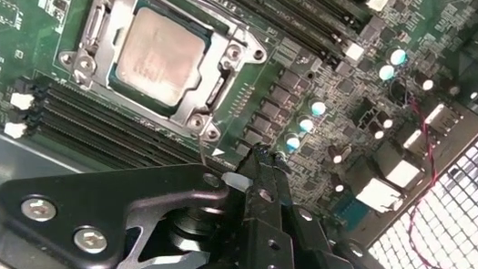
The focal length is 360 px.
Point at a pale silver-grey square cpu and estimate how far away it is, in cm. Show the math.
Location: (156, 53)
Endpoints: (126, 41), (199, 77)
Size in the image = sqrt((199 - 126)^2 + (77 - 41)^2) = 81 px
Real size ≈ 4.3 cm
Distance from the camera = focal length * real size / size in the image = 360 * 4.3 / 81 = 19.1 cm
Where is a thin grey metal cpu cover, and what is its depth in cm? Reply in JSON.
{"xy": [221, 79], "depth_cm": 20.4}
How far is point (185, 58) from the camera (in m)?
0.20
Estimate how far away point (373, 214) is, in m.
0.23
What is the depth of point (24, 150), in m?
0.23
